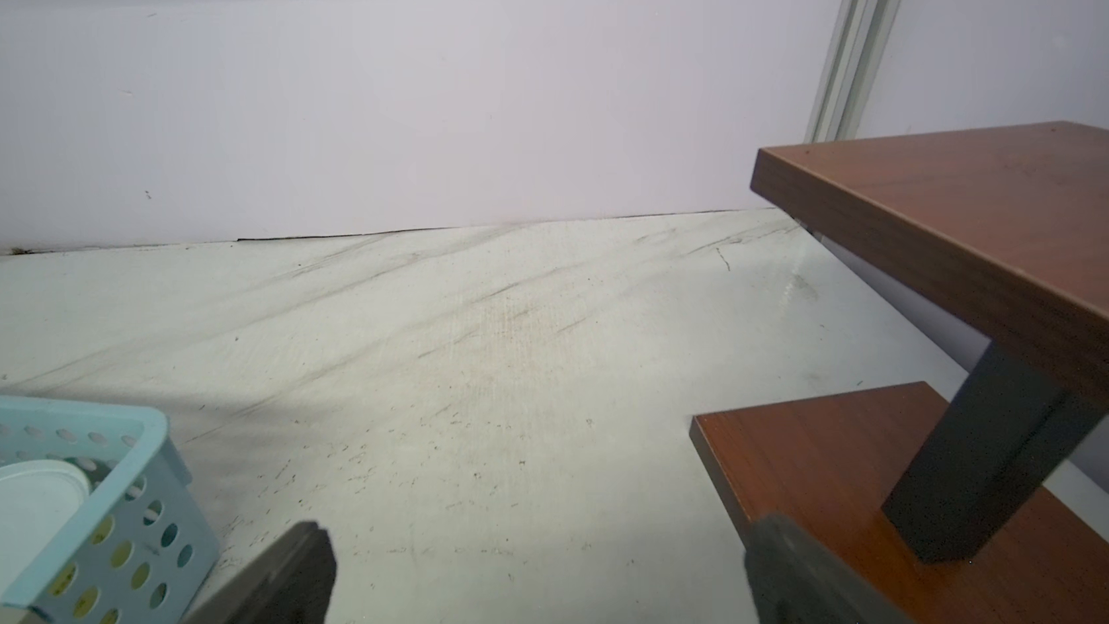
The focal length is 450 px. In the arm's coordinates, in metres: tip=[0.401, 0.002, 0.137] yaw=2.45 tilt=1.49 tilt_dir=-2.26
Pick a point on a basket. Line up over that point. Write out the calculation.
Basket: pixel (134, 496)
Where the gripper would land: below the image
Offset right in the image ≈ -0.149 m
Offset up in the image ≈ 0.047 m
Image right, in the arm's axes = (cos(yaw), sin(yaw)) = (cos(2.45), sin(2.45)) = (-0.770, 0.638)
Image up, in the arm's axes = (-sin(yaw), cos(yaw)) = (-0.638, -0.770)
Move = offset right × image right + offset up × image up = -0.149 × (-0.770, 0.638) + 0.047 × (-0.638, -0.770) = (0.085, -0.131) m
Goal = tip + move = (0.401, 0.002) + (0.085, -0.131) = (0.486, -0.129) m
Length of the move = √(0.085² + (-0.131)²) = 0.156 m
Lined up already (within 0.02 m)? 0.156 ≥ 0.02, so no
